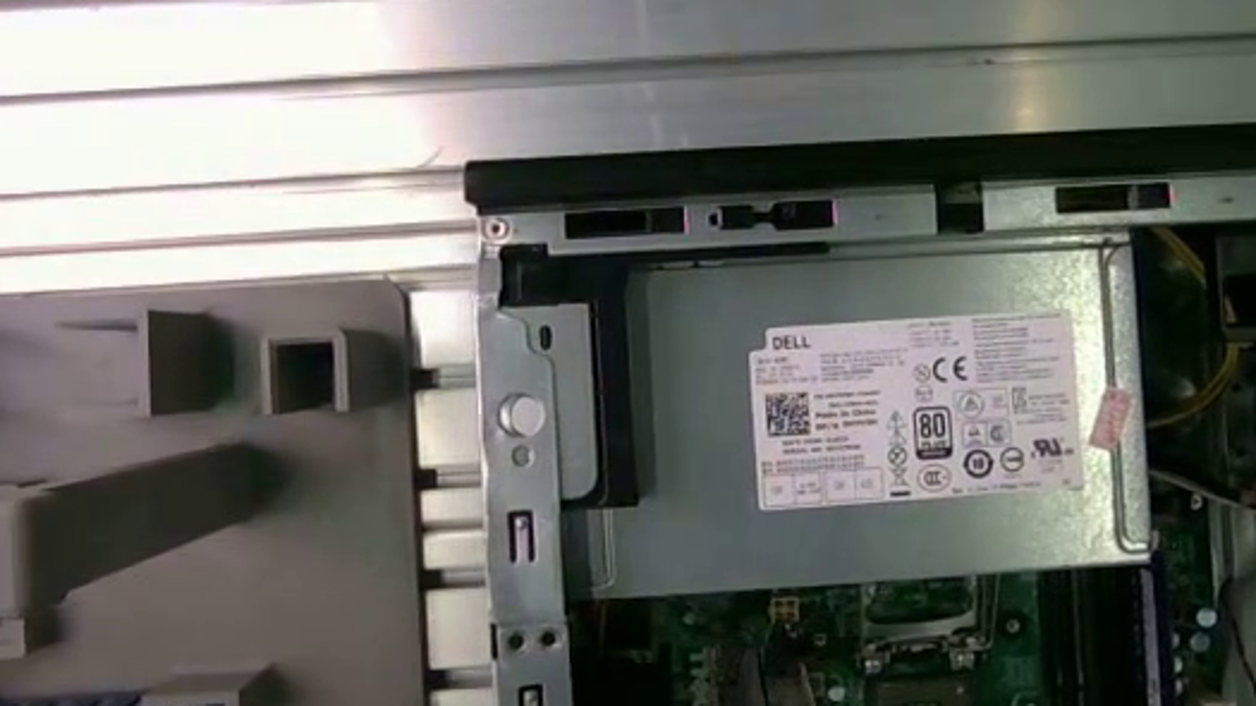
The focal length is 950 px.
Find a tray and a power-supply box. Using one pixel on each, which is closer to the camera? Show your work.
Tray: pixel (180, 518), depth ≈ 32.0 cm
Power-supply box: pixel (872, 446), depth ≈ 22.3 cm
Compare the depths: 22.3 < 32.0
Closer to the camera: power-supply box
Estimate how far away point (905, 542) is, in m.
0.223
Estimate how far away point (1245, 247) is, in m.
0.228
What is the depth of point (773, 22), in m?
0.387
